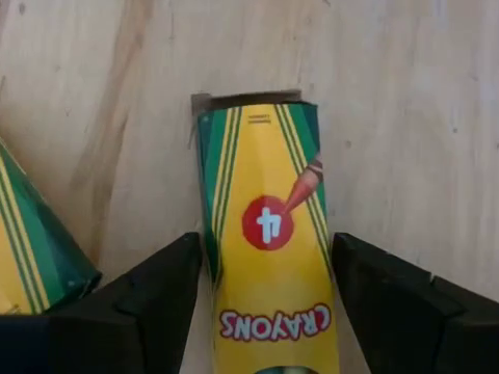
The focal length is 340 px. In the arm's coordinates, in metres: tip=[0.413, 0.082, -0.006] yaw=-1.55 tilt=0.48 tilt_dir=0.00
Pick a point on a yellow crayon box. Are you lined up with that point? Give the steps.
Yellow crayon box: at (259, 159)
Going straight down, the gripper lands at: (265, 244)
Error right in the picture: about -0.004 m
Error up in the picture: about 0.024 m
Picture right, in the arm's axes = (cos(yaw), sin(yaw)) = (cos(-1.55), sin(-1.55)) = (0.021, -1.000)
Picture up, in the arm's axes = (-sin(yaw), cos(yaw)) = (1.000, 0.021)
Move = error right * picture right + error up * picture up = -0.004 * (0.021, -1.000) + 0.024 * (1.000, 0.021) = (0.024, 0.005) m
New position = tip + move = (0.413, 0.082) + (0.024, 0.005) = (0.437, 0.087) m
Length of the move = sqrt(0.024^2 + 0.005^2) = 0.025 m
Lined up (within 0.02 m)? 0.025 >= 0.02, so no
